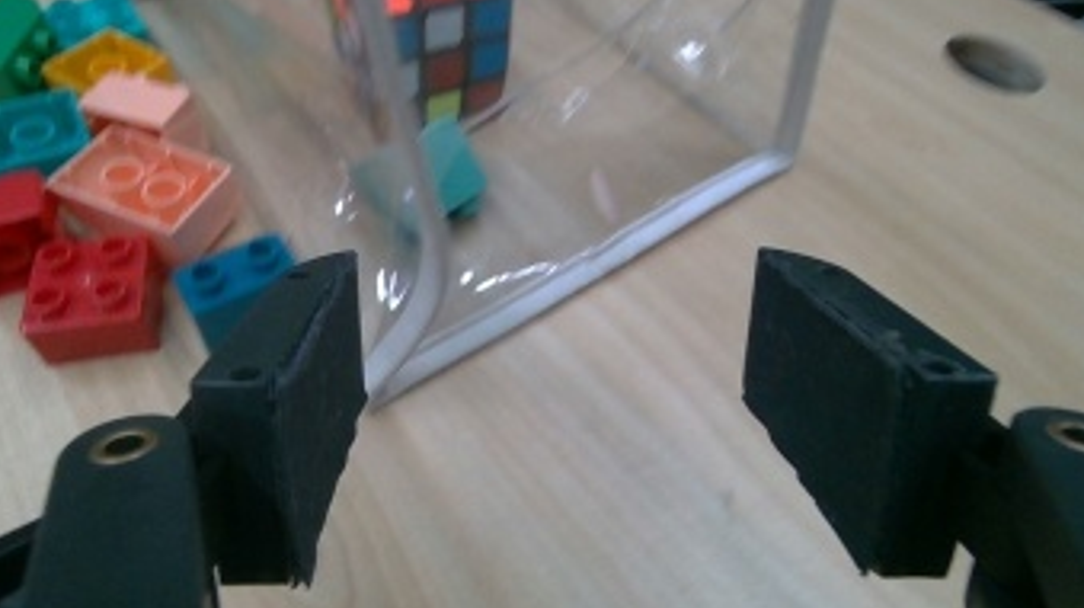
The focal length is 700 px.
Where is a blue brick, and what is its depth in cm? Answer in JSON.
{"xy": [222, 283], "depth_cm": 19.3}
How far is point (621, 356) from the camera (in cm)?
22.5
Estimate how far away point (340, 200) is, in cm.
25.6
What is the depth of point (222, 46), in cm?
30.6
